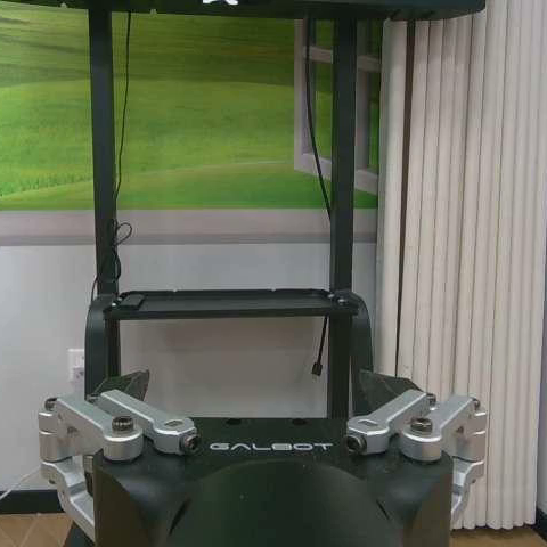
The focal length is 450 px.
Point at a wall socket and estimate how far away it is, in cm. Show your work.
Location: (75, 353)
Endpoints: (75, 348), (77, 381)
Size in the image = √((77 - 75)² + (381 - 348)²) = 33 px
Real size ≈ 8.0 cm
Depth = focal length · real size / size in the image = 450 · 8.0 / 33 = 109.1 cm
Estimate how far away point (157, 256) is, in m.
1.083
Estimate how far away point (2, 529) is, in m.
1.068
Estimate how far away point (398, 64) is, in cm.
94.1
